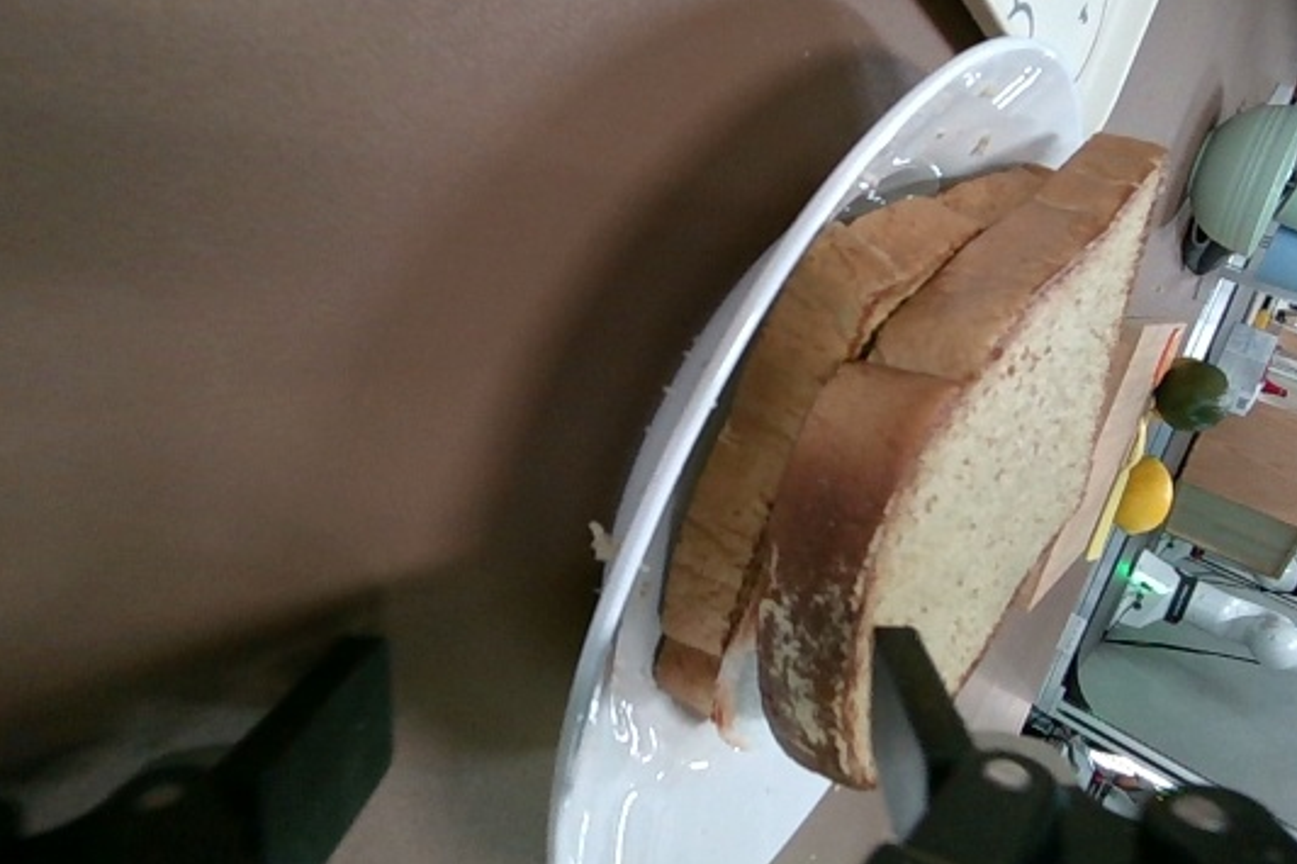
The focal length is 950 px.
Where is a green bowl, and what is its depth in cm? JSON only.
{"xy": [1247, 156], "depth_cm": 69.2}
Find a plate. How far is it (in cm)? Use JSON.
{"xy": [650, 794], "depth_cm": 21.7}
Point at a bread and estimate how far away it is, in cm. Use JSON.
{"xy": [942, 449], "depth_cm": 15.8}
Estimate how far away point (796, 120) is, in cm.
19.3
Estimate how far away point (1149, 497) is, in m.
1.010
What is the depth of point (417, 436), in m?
0.135
